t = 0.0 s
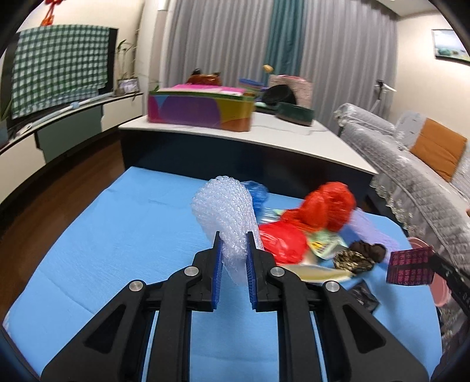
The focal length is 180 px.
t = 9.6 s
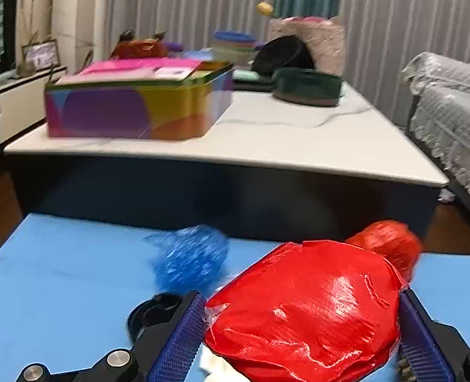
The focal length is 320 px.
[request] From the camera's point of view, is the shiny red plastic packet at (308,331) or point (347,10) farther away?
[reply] Point (347,10)
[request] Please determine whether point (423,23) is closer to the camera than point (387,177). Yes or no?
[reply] No
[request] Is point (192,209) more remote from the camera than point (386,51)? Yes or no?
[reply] No
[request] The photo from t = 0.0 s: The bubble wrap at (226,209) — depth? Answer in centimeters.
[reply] About 13.3 cm
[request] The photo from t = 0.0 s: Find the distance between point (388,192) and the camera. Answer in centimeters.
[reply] About 73.3 cm
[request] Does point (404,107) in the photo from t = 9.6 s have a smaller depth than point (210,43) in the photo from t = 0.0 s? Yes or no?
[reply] No
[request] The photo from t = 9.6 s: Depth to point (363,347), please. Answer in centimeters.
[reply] About 8.4 cm
